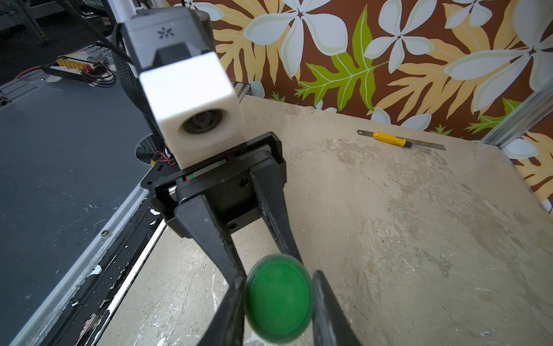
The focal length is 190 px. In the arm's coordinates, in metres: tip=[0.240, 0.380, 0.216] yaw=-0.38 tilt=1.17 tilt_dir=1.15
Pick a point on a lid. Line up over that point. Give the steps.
Lid: pixel (279, 297)
Going straight down, the gripper lands at: (276, 283)
Offset right in the picture ≈ 0.001 m
Offset up in the picture ≈ -0.006 m
Picture right, in the arm's axes = (cos(yaw), sin(yaw)) = (cos(-0.38), sin(-0.38)) = (0.929, -0.371)
Picture up, in the arm's axes = (-sin(yaw), cos(yaw)) = (0.371, 0.929)
Move = offset right · picture right + offset up · picture up = 0.001 · (0.929, -0.371) + (-0.006) · (0.371, 0.929) = (-0.001, -0.006) m
New position = tip + move = (0.240, 0.380) + (-0.001, -0.006) = (0.239, 0.374) m
Distance to move = √((-0.001)² + (-0.006)²) = 0.006 m
Lined up already (within 0.02 m)? 0.006 < 0.02, so yes
